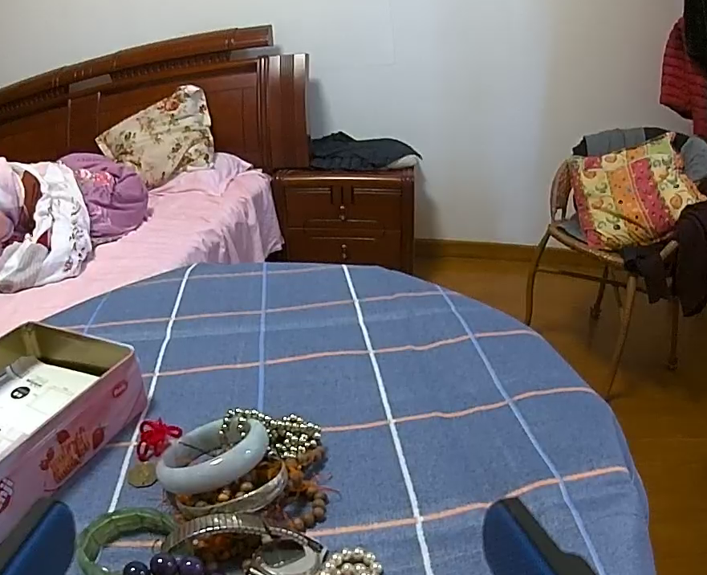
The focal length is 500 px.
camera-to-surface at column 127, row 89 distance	1.905 metres
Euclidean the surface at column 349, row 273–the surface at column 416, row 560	0.368 metres
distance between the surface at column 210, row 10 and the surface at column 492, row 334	2.107 metres
